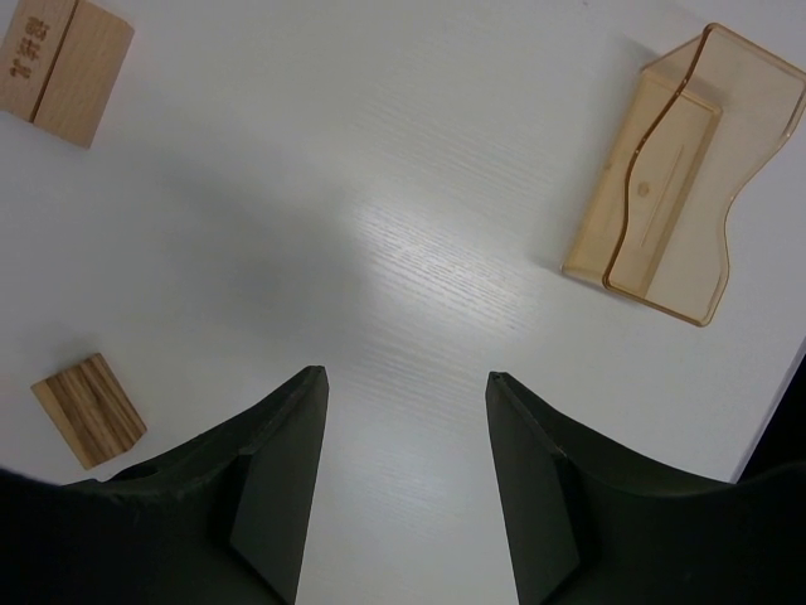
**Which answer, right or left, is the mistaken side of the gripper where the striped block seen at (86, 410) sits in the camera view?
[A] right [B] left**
A

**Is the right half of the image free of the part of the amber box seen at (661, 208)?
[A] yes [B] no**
B

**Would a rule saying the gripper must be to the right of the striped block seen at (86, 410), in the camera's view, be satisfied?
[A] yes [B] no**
A

